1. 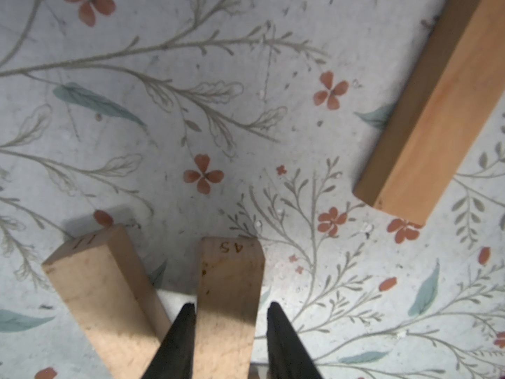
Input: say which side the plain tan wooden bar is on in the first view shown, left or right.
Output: right
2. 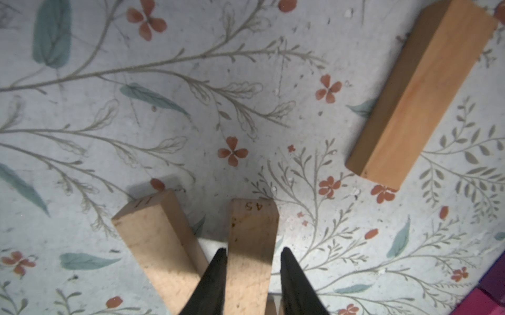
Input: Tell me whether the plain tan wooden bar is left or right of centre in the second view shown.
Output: right
